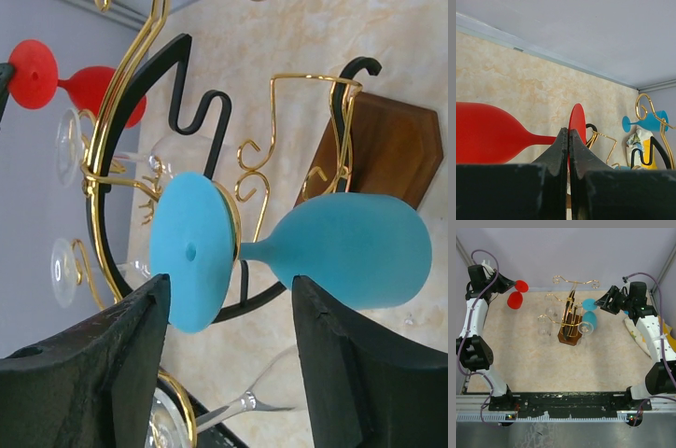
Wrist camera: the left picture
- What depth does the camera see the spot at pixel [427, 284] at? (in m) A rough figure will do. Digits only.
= 0.35
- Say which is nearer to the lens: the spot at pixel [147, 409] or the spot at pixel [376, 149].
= spot at pixel [147, 409]
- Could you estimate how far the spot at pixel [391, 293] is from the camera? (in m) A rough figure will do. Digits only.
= 0.22
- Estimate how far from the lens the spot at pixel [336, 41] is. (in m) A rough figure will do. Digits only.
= 0.43
